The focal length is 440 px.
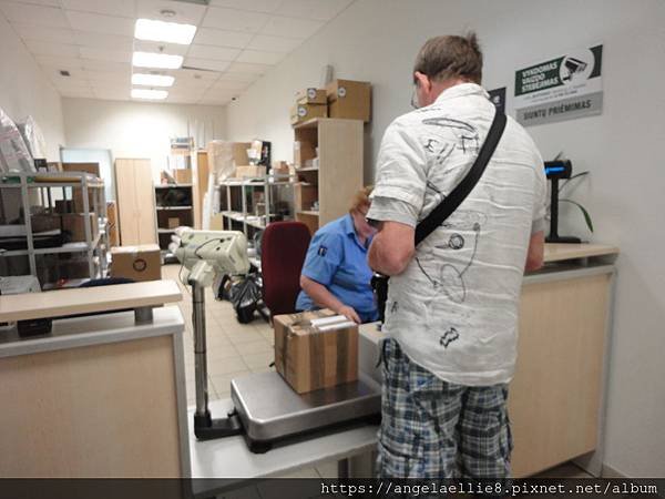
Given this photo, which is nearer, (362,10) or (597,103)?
(597,103)

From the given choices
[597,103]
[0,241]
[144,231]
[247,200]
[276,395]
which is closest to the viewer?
[276,395]

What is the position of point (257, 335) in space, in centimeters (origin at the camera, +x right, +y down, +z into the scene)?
(-71, 81, 415)

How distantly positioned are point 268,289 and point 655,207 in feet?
6.34

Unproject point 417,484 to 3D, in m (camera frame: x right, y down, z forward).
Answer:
(0.20, 0.55, 1.04)

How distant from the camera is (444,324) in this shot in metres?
1.03

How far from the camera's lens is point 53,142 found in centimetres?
671

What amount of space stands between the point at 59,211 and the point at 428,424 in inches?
150

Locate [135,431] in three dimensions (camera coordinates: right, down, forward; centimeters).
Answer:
(-47, 44, 105)

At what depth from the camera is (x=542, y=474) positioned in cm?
210

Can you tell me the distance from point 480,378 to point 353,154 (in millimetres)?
2984

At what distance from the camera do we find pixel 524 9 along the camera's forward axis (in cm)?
234

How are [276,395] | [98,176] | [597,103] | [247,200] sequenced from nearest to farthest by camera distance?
[276,395] < [597,103] < [98,176] < [247,200]

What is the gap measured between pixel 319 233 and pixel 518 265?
47.7 inches

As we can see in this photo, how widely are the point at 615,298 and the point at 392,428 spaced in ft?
4.90

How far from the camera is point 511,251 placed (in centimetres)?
106

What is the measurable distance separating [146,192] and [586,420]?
7.89 meters

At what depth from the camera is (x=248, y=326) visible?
443cm

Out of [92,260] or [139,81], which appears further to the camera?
[139,81]

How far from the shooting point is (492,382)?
108cm

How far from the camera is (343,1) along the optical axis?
393 centimetres

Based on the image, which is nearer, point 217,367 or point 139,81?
point 217,367

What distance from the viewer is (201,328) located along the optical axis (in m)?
1.20
